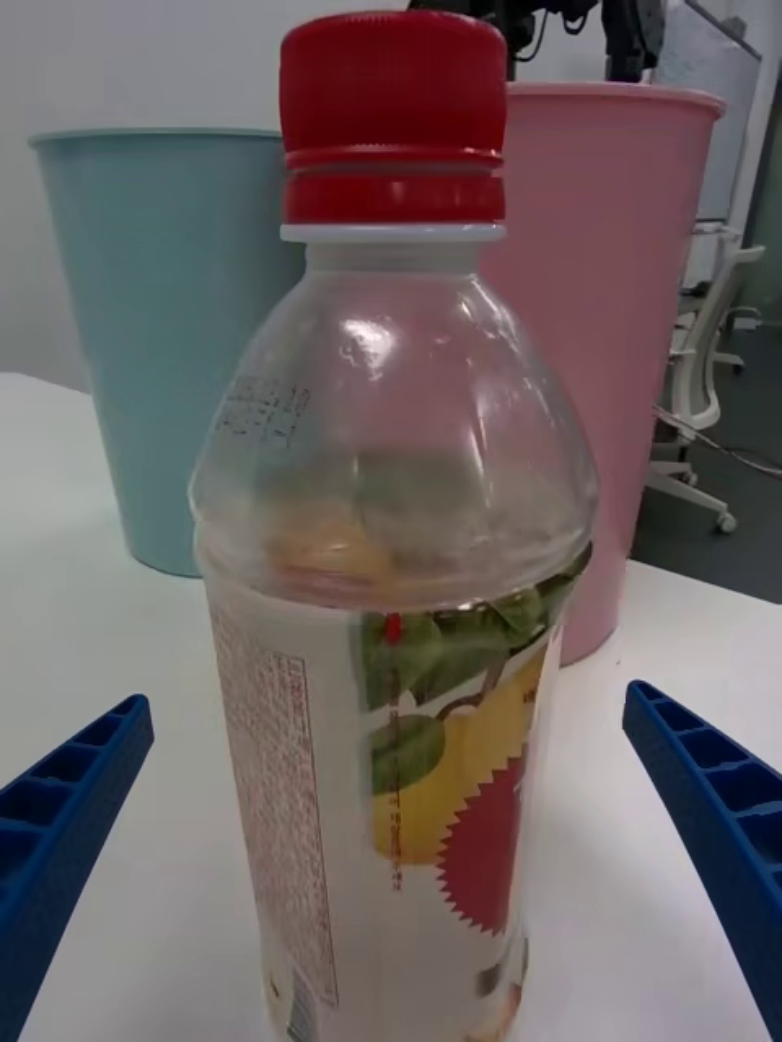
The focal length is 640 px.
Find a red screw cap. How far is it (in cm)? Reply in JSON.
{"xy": [393, 121], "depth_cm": 7.5}
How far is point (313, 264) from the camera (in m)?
0.088
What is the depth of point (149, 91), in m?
1.385
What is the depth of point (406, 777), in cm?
9.8
